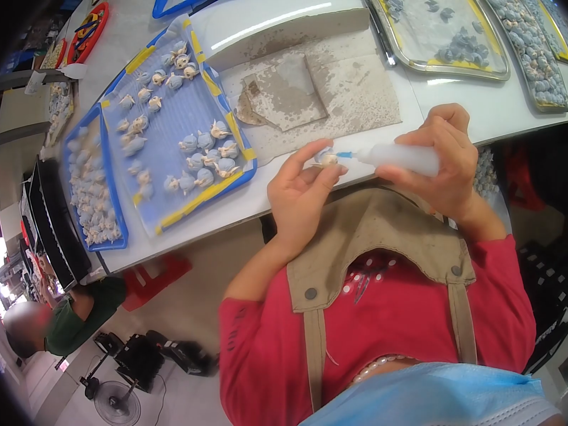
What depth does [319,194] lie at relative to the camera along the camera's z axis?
232mm

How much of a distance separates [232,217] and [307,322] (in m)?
0.213

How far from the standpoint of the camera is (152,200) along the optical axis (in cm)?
34.7

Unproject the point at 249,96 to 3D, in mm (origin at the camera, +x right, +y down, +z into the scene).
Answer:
(-52, -167, 279)

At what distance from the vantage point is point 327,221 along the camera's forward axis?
27.1 centimetres

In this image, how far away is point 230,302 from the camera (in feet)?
1.079

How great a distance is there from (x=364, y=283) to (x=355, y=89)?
0.826 ft

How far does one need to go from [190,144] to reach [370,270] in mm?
295

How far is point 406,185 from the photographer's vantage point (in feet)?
0.552

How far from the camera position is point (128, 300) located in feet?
3.140

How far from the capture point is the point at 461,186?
0.143m

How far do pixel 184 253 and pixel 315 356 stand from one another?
134.8 centimetres

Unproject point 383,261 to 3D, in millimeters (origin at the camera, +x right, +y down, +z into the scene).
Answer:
(110, 54, 220)

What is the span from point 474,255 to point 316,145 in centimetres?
24.2

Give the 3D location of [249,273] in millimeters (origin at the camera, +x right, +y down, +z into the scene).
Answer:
(-52, 91, 318)

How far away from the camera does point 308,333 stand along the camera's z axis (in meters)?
0.186

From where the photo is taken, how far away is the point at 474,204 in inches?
6.95

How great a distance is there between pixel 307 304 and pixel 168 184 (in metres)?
0.274
